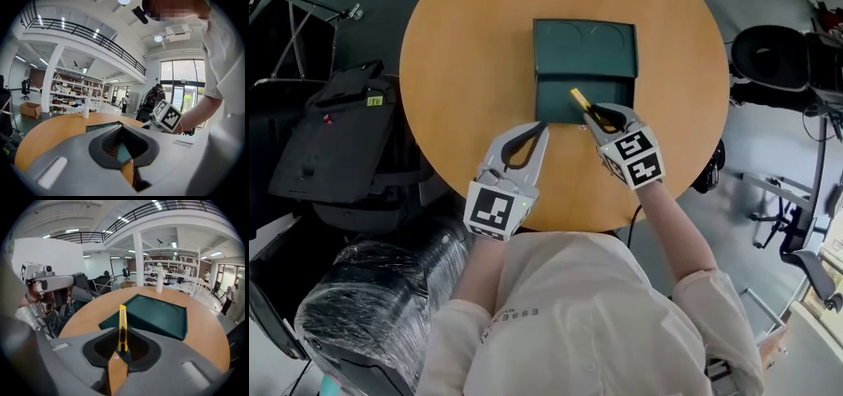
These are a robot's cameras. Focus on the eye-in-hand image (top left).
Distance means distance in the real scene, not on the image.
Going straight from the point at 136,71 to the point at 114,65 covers 1.46 m.
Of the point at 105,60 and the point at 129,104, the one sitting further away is the point at 129,104.
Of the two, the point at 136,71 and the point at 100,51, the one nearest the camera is the point at 100,51.
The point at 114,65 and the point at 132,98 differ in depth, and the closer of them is the point at 114,65.
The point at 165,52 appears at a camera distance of 2.91 m.
